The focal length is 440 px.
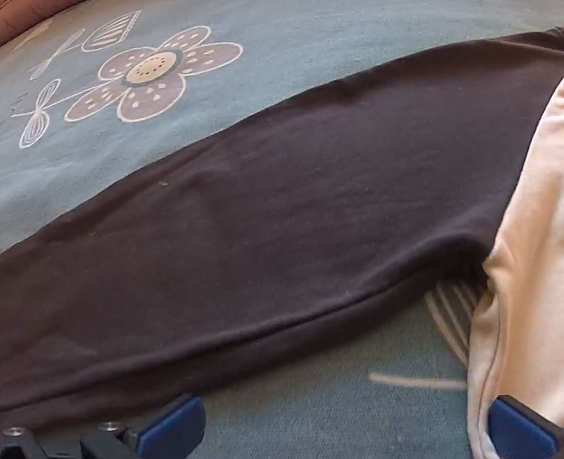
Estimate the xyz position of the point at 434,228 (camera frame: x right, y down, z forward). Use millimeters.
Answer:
(68, -2, 189)

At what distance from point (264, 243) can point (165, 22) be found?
1.290ft

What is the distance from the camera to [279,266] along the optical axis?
195mm

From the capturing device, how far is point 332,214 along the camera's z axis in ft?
0.685

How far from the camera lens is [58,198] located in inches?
11.37

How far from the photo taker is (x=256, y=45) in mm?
368

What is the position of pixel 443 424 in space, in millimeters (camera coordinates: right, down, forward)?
(57, 69, 138)

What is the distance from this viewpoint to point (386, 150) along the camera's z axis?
0.232 meters

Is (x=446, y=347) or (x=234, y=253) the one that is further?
(x=234, y=253)

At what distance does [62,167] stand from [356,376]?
0.279 meters

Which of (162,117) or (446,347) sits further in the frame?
(162,117)

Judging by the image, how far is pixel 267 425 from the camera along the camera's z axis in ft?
0.506

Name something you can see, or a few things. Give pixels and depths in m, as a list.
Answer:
- blue sheet [292, 16]: 0.396 m

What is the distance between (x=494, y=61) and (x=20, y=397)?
0.358 metres

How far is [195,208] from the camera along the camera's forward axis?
0.236m

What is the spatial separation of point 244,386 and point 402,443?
65 mm

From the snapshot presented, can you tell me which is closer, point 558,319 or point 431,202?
point 558,319

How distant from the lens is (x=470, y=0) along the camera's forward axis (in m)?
0.364
